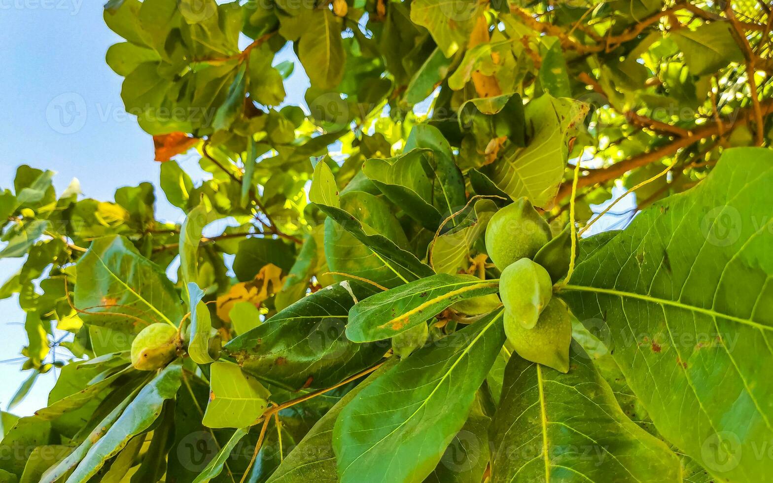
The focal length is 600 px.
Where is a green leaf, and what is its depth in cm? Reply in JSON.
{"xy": [570, 429], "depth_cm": 35.5}
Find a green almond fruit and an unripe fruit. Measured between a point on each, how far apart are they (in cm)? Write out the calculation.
Green almond fruit: at (515, 233), depth ≈ 37.8 cm
Unripe fruit: at (544, 337), depth ≈ 36.1 cm
Offset in the image plane ≈ 6.4 cm
Depth offset = 37.8 − 36.1 = 1.7 cm
Distance = √(offset in the image plane² + depth offset²) = √(6.4² + 1.7²) = 6.6 cm
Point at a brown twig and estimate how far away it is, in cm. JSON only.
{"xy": [748, 71], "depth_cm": 74.7}
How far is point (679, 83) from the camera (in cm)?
94.0
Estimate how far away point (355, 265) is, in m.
0.474
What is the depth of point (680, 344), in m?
0.326
